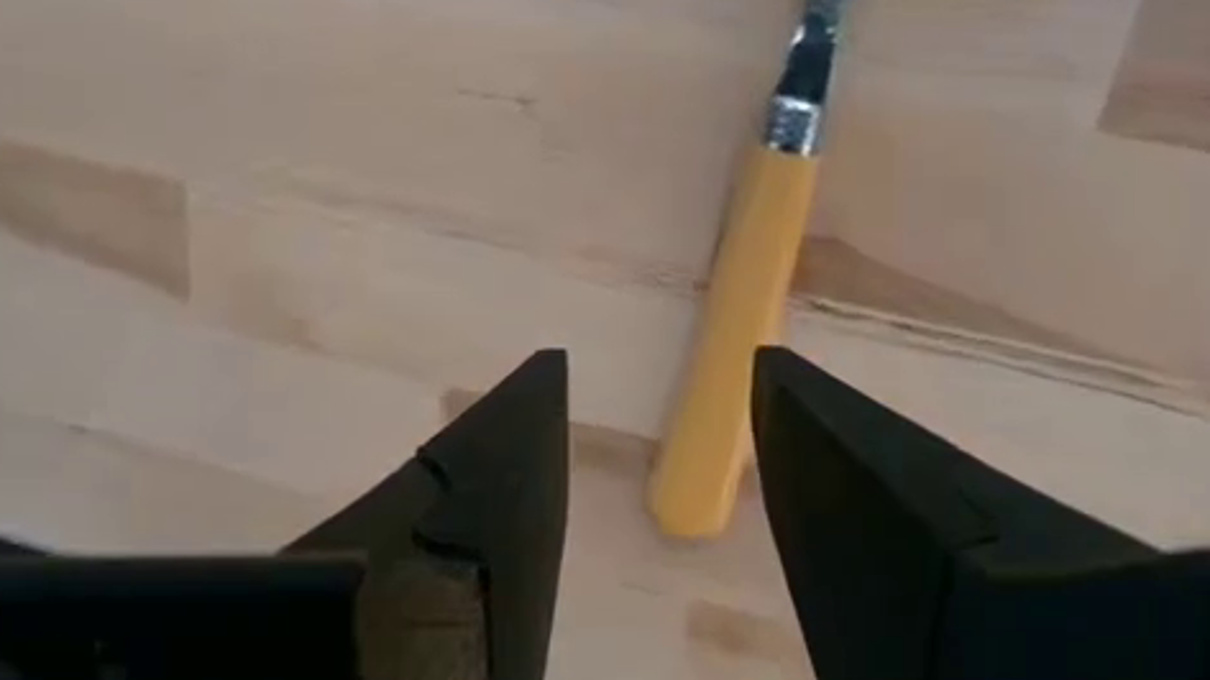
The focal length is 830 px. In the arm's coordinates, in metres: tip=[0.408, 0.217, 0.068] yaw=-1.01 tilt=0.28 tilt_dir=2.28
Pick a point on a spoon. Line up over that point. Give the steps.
Spoon: at (789, 162)
Going straight down, the gripper lands at: (735, 205)
Offset right in the image ≈ 0.009 m
Offset up in the image ≈ 0.009 m
Image right, in the arm's axes = (cos(yaw), sin(yaw)) = (cos(-1.01), sin(-1.01)) = (0.532, -0.847)
Image up, in the arm's axes = (-sin(yaw), cos(yaw)) = (0.847, 0.532)
Move = offset right × image right + offset up × image up = 0.009 × (0.532, -0.847) + 0.009 × (0.847, 0.532) = (0.012, -0.003) m
Goal = tip + move = (0.408, 0.217) + (0.012, -0.003) = (0.420, 0.214) m
Distance to move = √(0.012² + (-0.003)²) = 0.012 m
Already lined up (within 0.02 m)? 0.012 < 0.02, so yes
